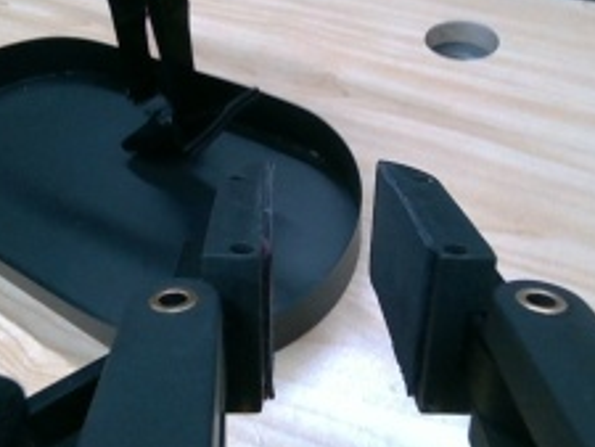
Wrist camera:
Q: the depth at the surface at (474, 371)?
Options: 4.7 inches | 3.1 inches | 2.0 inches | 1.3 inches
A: 3.1 inches
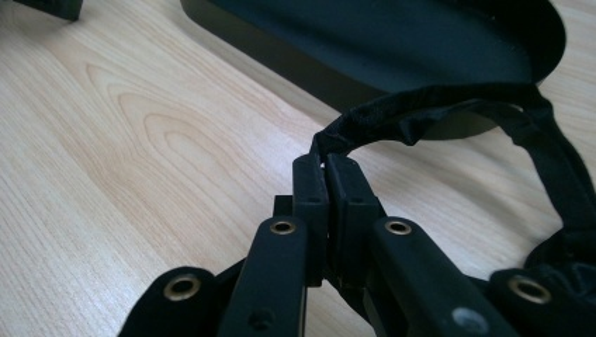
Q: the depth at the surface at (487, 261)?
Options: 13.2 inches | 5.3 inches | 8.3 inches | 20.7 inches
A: 5.3 inches
